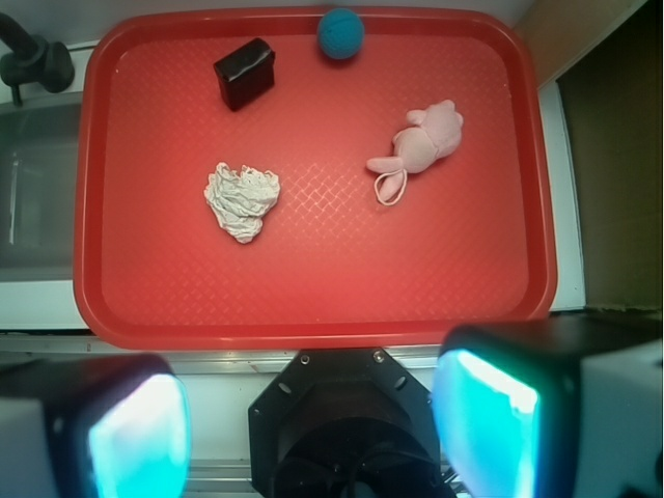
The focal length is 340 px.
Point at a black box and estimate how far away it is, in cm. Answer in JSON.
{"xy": [244, 72], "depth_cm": 26.5}
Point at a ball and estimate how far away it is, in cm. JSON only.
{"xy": [341, 34], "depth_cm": 27.9}
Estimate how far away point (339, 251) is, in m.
0.296
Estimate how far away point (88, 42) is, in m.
0.310
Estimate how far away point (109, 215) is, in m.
0.294
